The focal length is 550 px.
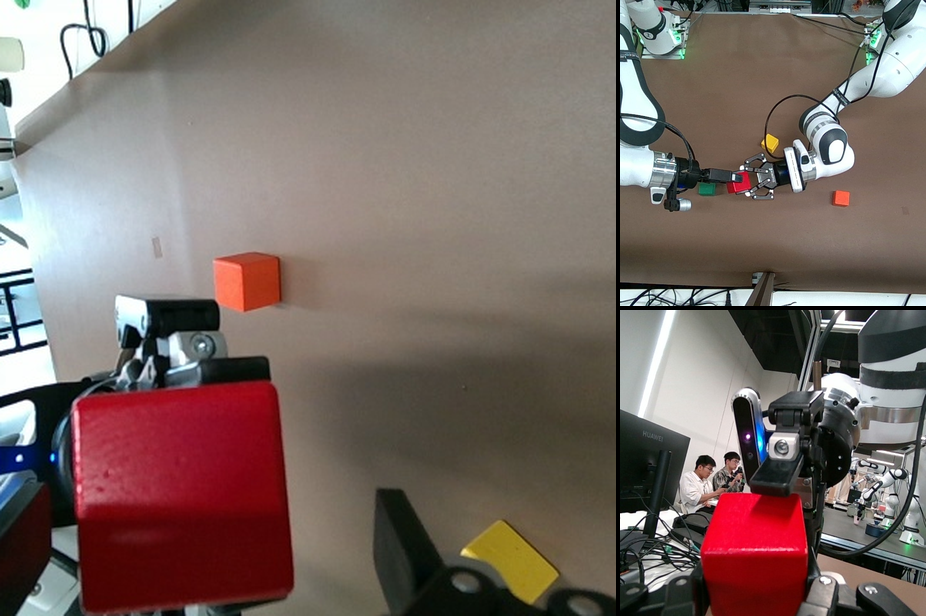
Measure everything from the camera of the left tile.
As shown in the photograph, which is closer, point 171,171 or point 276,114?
point 276,114

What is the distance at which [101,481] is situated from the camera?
5.34 inches

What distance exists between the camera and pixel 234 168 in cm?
59.2

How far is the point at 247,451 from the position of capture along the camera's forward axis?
139 millimetres

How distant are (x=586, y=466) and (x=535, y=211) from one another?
167mm

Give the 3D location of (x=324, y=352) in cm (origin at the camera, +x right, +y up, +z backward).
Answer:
(1.5, -4.3, -54.3)

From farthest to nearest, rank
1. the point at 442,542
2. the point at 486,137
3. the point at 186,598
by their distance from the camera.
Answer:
the point at 442,542 → the point at 486,137 → the point at 186,598

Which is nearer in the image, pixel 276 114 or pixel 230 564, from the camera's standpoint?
pixel 230 564

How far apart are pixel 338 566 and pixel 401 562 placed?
1.725ft

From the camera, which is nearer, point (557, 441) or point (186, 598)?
point (186, 598)

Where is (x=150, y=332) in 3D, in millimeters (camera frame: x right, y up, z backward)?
(-62, -10, -211)

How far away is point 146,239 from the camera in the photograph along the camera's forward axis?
78.5cm

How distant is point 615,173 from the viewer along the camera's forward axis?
325 millimetres

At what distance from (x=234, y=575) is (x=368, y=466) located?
0.412 m

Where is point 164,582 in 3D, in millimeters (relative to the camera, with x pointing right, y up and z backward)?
(-35, -67, -133)

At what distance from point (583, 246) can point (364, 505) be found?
0.324 metres

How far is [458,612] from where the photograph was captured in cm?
10.0

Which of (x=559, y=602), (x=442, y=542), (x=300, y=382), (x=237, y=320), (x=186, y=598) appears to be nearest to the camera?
(x=559, y=602)

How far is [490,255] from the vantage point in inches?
15.40

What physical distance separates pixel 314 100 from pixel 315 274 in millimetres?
157

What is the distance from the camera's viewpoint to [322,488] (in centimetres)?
59.0

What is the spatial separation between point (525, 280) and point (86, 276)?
845 mm

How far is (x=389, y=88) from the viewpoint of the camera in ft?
1.385
